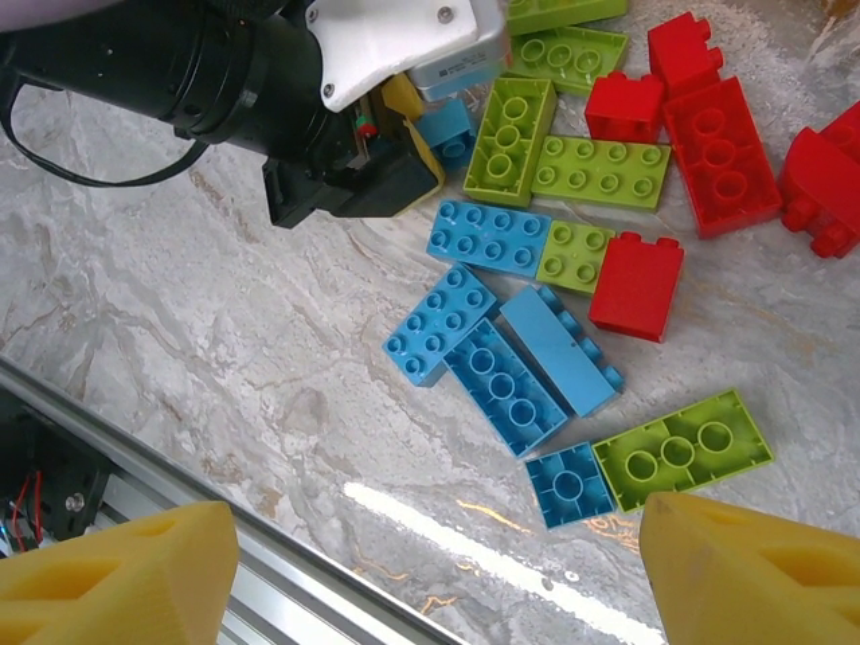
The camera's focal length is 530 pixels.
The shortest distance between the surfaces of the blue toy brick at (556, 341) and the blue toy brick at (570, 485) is 1.4 cm.
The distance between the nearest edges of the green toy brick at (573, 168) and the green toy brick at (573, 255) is 1.3 cm.
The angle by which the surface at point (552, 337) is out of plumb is 89°.
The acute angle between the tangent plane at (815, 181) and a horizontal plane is 5°.
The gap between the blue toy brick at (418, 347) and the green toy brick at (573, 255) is 2.3 cm.
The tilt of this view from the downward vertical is 26°.
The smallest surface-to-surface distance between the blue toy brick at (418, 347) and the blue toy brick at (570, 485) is 6.4 cm.
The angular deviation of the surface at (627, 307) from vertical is 90°.
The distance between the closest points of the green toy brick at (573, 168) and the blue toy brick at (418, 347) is 5.2 cm.
